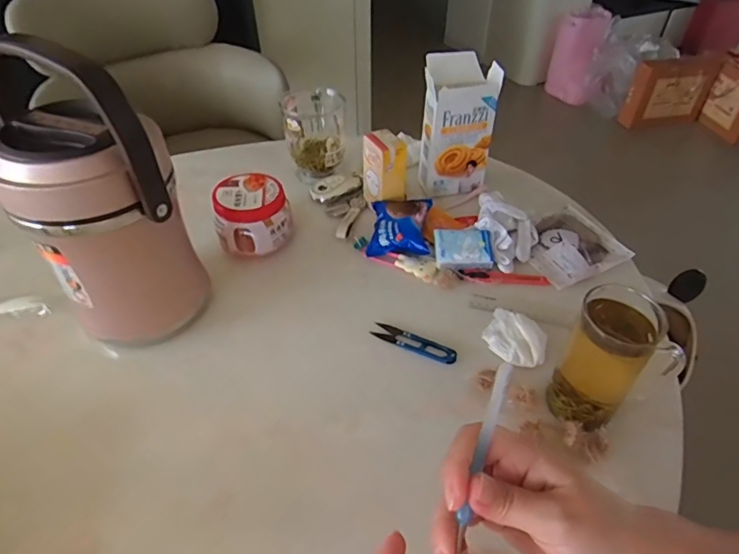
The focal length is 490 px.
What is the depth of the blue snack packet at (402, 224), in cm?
66.1
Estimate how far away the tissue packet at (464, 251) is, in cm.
63.8
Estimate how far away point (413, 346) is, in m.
0.543
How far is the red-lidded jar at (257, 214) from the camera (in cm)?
63.3
